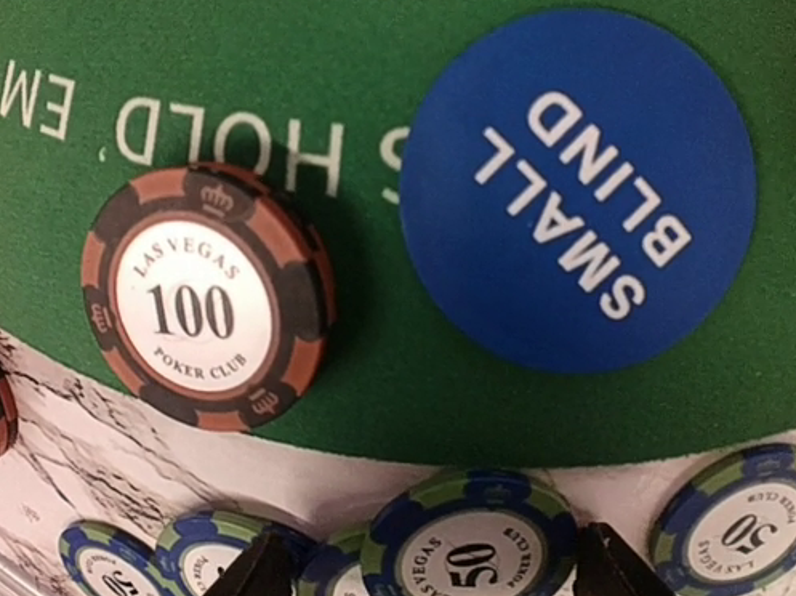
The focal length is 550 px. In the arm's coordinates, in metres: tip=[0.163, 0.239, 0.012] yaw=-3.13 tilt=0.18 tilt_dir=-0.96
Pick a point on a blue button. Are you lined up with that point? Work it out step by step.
Blue button: pixel (578, 172)
Going straight down, the gripper lands at: (435, 559)
Error right in the image ≈ 0.019 m
Error up in the image ≈ 0.071 m
Image right, in the arm's axes = (cos(yaw), sin(yaw)) = (cos(-3.13), sin(-3.13)) = (-1.000, -0.012)
Image up, in the arm's axes = (-sin(yaw), cos(yaw)) = (0.012, -1.000)
Move = error right · image right + error up · image up = 0.019 · (-1.000, -0.012) + 0.071 · (0.012, -1.000) = (-0.018, -0.071) m
New position = tip + move = (0.163, 0.239) + (-0.018, -0.071) = (0.145, 0.168) m
Length of the move = √((-0.018)² + (-0.071)²) = 0.073 m
Lined up (within 0.02 m)? 0.073 ≥ 0.02, so no
